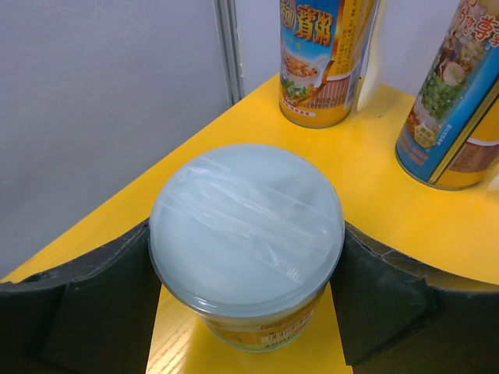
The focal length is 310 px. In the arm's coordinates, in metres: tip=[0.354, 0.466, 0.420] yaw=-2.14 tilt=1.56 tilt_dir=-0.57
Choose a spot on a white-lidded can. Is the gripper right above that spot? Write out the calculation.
White-lidded can: at (246, 224)
Going straight down, the gripper lands at: (245, 222)
Offset right in the image ≈ 0.004 m
Offset up in the image ≈ -0.023 m
Image right, in the arm's axes = (cos(yaw), sin(yaw)) = (cos(-2.14), sin(-2.14)) = (-0.539, -0.842)
Image up, in the arm's axes = (-sin(yaw), cos(yaw)) = (0.842, -0.539)
Move = offset right × image right + offset up × image up = 0.004 × (-0.539, -0.842) + (-0.023) × (0.842, -0.539) = (-0.022, 0.009) m
Target = tip + move = (0.354, 0.466) + (-0.022, 0.009) = (0.332, 0.475) m
Distance to move = √((-0.022)² + 0.009²) = 0.024 m
Lined up (within 0.02 m)? 0.024 ≥ 0.02, so no
